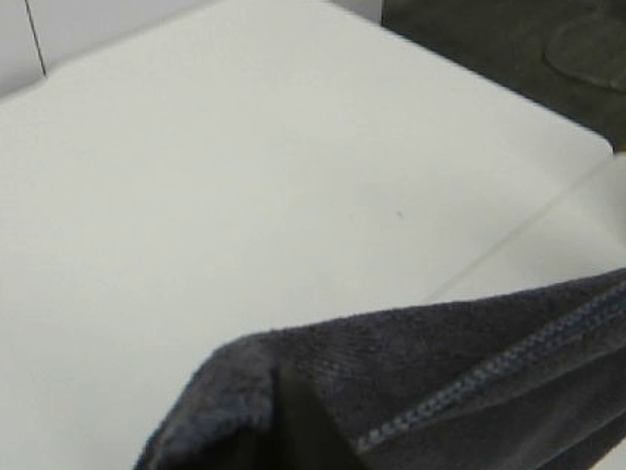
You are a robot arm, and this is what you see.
[request] Distance of the surface at (463, 43) from the lens in millimeters? Just the number.
[reply] 2441
[request] Is the distance from the camera to the surface at (61, 111) smaller than the distance from the camera to the surface at (33, 204)?
[reply] no
[request] How much larger is the depth of the surface at (180, 133) than that of the surface at (64, 314) in millimeters? Just the number.
[reply] 204
[request] Estimate the camera's range to the surface at (320, 207). Answer in millimeters. Just the number.
[reply] 788
[request] Checking: how far is the surface at (61, 111) from the surface at (33, 204) in millimeters? Just the number.
[reply] 173
[request] Estimate how far the surface at (233, 258) lies from the surface at (64, 314) in the physical scene. Answer in millimeters. Just the number.
[reply] 172
[request] The surface at (233, 258) closer than 290 millimetres to the lens?
[reply] no
